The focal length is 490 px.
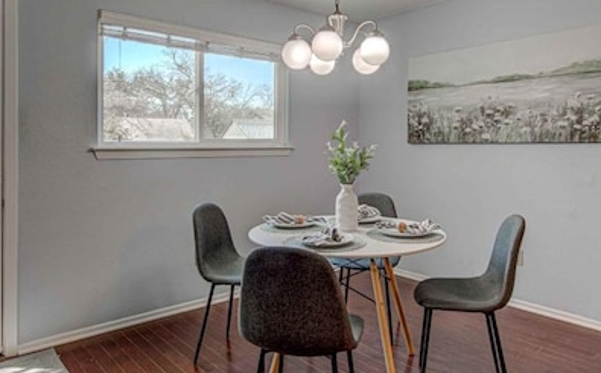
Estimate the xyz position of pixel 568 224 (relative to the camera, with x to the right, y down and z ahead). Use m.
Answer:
(1.88, 0.27, 3.52)

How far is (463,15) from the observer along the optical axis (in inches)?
161

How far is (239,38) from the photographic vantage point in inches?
153

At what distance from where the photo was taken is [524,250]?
148 inches

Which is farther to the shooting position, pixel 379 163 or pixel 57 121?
pixel 379 163

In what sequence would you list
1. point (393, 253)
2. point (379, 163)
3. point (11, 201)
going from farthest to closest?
point (379, 163) > point (11, 201) > point (393, 253)

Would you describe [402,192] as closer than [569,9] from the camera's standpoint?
No

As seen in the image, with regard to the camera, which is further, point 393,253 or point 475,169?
point 475,169

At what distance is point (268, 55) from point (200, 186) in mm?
1270

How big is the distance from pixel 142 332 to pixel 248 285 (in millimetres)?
1779

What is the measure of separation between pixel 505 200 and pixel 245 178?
2.04 metres

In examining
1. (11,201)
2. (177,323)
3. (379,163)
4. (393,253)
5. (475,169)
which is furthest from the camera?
(379,163)

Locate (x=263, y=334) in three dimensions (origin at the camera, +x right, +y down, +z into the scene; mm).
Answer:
(-136, 546, 1797)

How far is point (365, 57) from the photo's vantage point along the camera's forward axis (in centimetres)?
249

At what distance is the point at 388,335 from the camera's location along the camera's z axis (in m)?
2.29

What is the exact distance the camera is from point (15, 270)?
9.24 ft

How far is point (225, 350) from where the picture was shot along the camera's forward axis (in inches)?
116

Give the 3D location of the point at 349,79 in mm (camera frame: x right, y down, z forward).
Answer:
(464, -1023, 4836)

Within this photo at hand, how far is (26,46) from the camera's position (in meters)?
2.83

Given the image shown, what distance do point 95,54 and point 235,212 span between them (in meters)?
1.53

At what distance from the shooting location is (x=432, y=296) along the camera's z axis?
95.3 inches

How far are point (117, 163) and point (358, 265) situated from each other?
172cm

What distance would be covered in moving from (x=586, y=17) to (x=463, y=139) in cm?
117
